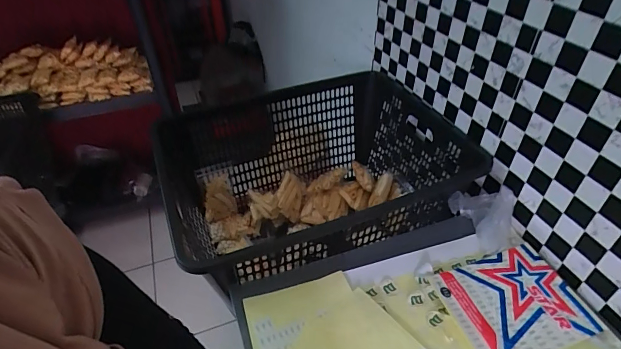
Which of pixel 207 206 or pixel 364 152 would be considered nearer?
pixel 207 206

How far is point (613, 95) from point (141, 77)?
1308mm

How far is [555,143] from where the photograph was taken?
574 millimetres

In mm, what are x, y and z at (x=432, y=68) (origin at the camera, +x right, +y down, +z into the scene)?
(263, -229, 819)

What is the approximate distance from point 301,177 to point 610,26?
2.247 feet

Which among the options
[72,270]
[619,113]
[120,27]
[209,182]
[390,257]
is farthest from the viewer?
[120,27]

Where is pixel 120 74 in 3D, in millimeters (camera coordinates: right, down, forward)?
(-651, -342, 1301)

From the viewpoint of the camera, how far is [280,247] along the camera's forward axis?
558mm

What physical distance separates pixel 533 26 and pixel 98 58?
1298mm

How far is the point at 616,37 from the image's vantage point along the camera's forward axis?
0.471 metres

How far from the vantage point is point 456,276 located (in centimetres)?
60.0

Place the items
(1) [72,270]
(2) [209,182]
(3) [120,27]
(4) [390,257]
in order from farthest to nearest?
(3) [120,27]
(2) [209,182]
(4) [390,257]
(1) [72,270]

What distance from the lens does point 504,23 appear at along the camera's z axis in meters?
0.603

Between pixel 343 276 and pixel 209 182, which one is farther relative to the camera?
pixel 209 182

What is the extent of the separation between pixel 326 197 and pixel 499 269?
413 mm

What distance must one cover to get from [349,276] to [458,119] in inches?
15.44

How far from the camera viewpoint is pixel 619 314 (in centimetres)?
53.0

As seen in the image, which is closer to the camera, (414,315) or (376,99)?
(414,315)

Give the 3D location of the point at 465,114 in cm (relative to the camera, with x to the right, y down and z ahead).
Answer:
(30.0, -11.6, 73.8)

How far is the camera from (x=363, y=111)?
97.3cm

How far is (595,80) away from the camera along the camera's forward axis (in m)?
0.499

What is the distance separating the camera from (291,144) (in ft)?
3.098

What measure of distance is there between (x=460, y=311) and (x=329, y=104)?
1.864 ft
